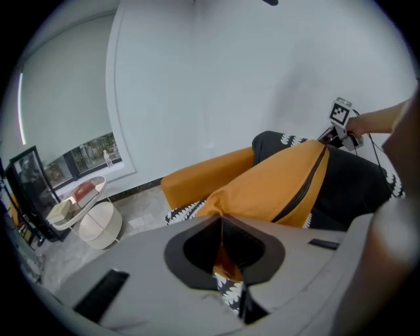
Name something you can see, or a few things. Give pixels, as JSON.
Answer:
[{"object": "cushion", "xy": [281, 186]}]

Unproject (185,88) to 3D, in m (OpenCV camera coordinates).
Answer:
(-0.318, -0.834, 0.881)

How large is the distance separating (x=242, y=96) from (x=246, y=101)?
0.060 meters

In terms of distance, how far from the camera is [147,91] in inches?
28.18

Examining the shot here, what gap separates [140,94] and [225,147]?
0.998 meters

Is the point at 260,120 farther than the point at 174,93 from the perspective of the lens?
No

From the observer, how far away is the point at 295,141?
42.2cm

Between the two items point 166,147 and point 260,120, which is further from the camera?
point 166,147

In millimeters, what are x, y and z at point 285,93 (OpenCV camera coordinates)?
(378, -391, 390)

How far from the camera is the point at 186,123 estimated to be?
104.8 centimetres

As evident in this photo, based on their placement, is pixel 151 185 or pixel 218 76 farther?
pixel 151 185

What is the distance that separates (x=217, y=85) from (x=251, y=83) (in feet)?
1.194

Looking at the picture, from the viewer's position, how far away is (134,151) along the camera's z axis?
0.872 m

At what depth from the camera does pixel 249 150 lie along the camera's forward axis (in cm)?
59.4

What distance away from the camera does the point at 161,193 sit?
3.364 ft

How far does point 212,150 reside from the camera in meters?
1.113

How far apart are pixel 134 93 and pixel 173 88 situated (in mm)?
400

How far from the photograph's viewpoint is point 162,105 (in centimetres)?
84.8
